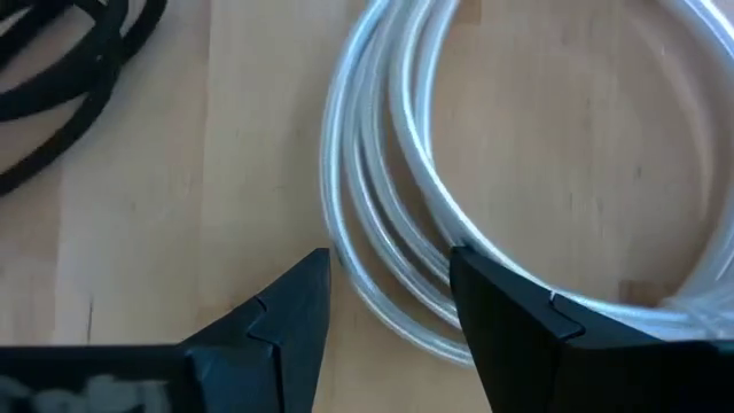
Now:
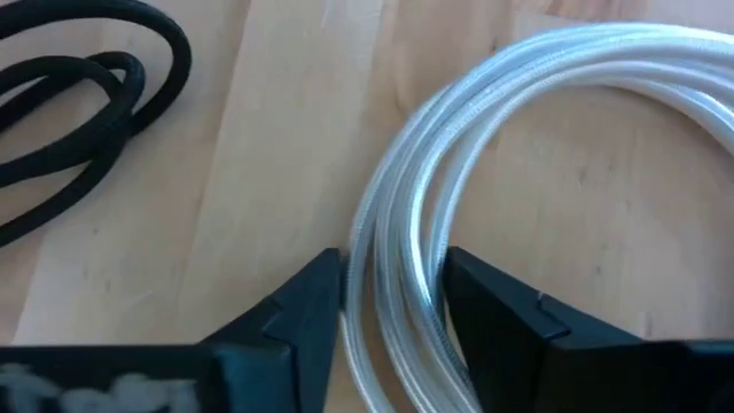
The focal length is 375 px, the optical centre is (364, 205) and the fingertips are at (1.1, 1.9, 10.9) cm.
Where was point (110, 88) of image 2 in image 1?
[93, 11]
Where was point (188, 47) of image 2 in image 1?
out of view
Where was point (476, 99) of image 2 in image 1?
out of view
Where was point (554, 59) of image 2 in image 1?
out of view
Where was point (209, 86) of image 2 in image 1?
[189, 1]
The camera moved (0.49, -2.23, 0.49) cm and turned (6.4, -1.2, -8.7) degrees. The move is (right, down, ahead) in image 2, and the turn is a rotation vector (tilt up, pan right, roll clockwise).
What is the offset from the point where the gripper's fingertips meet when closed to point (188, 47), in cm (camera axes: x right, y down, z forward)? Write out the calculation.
Match in image 1: out of view, so can't triangulate
Estimated depth ≈ 10.6 cm
Right of the camera = (x − centre x) × depth / focal length = (188 − 364) × 10.6 / 375 = -5.0 cm
Down from the camera = (y − centre y) × depth / focal length = (47 − 205) × 10.6 / 375 = -4.5 cm
From the fingertips = (right, down, depth) − fingertips = (-5.0, -4.5, 10.6) − (1.1, 1.9, 10.9) = (-6.1, -6.4, -0.3) cm
Is that point where the fingertips would close? no
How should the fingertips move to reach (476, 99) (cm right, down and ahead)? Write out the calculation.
Match in image 1: out of view, so can't triangulate
Estimated depth ≈ 9.9 cm
Right of the camera = (x − centre x) × depth / focal length = (476 − 364) × 9.9 / 375 = 3.0 cm
Down from the camera = (y − centre y) × depth / focal length = (99 − 205) × 9.9 / 375 = -2.8 cm
From the fingertips = (right, down, depth) − fingertips = (3.0, -2.8, 9.9) − (1.1, 1.9, 10.9) = (1.9, -4.7, -1.0) cm
Is that point where the fingertips would close? no
